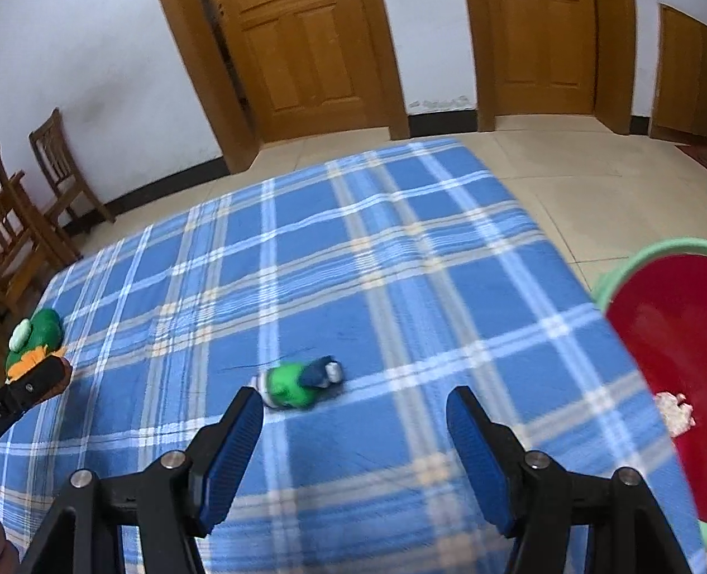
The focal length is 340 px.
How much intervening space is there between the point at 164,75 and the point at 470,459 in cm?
193.0

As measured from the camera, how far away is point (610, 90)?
1.30 metres

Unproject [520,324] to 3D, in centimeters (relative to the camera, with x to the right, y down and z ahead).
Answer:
(8.6, 1.9, 16.2)

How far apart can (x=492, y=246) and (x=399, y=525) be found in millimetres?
168

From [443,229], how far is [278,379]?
146 millimetres

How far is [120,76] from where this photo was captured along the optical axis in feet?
4.08

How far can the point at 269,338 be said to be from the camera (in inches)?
7.66

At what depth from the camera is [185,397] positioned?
17.8 centimetres

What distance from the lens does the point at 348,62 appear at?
1.50m

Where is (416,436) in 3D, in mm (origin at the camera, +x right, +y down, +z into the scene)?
(27, 65, 137)

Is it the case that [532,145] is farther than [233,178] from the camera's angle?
No

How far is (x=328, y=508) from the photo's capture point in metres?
0.12

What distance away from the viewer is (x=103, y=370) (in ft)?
0.68

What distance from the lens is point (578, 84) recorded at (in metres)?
1.43

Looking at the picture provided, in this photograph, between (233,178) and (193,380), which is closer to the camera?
(193,380)

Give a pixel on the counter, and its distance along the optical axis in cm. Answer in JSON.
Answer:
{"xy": [407, 250], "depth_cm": 21.7}

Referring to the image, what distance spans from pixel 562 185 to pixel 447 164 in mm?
1157

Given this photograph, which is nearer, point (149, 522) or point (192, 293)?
point (149, 522)
